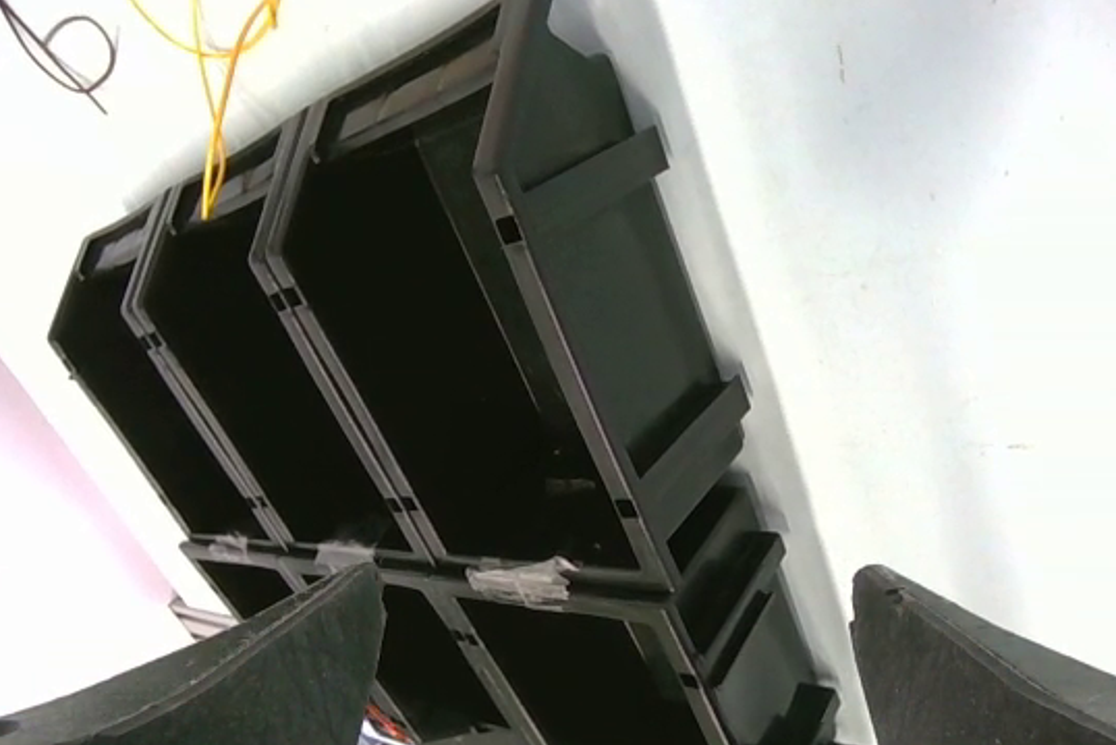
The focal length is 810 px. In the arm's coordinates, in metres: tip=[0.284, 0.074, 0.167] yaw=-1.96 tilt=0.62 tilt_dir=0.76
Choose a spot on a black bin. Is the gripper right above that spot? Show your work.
Black bin: pixel (467, 250)
Where the gripper would land: (887, 282)
Error right in the picture ≈ -0.169 m
Error up in the picture ≈ -0.023 m (measured in the arm's xy plane; from this camera angle, the point appears above the landing spot)
Picture right, in the arm's axes = (cos(yaw), sin(yaw)) = (cos(-1.96), sin(-1.96)) = (-0.379, -0.925)
Picture up, in the arm's axes = (-sin(yaw), cos(yaw)) = (0.925, -0.379)
Move = error right × picture right + error up × picture up = -0.169 × (-0.379, -0.925) + (-0.023) × (0.925, -0.379) = (0.043, 0.165) m
New position = tip + move = (0.284, 0.074) + (0.043, 0.165) = (0.327, 0.239) m
Distance to move = √(0.043² + 0.165²) = 0.171 m
Lined up (within 0.02 m)? 0.171 ≥ 0.02, so no
